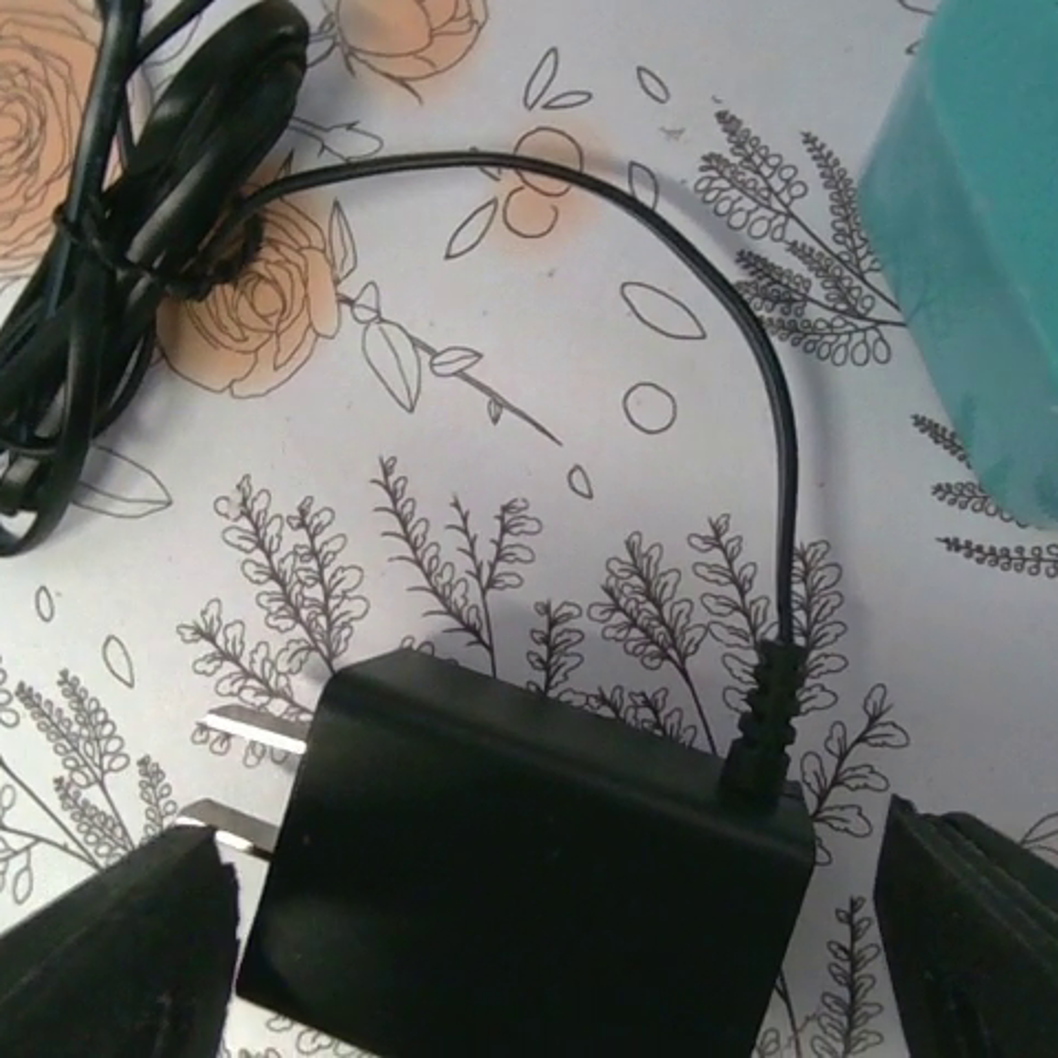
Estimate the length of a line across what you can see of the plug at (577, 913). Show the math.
True span ≈ 4.9 cm
Edge pixels: (285, 815), (774, 979)
Span in pixels = √((774 - 285)² + (979 - 815)²) = 516 px
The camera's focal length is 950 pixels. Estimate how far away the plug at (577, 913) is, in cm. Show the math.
Depth = focal length × true span / span in pixels = 950 × 4.9 / 516 = 9.0 cm
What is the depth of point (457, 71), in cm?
11.5
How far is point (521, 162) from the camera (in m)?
0.113
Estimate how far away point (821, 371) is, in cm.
10.7
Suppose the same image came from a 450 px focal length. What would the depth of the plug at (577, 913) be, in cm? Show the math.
Depth = focal length × true span / span in pixels = 450 × 4.9 / 516 = 4.3 cm
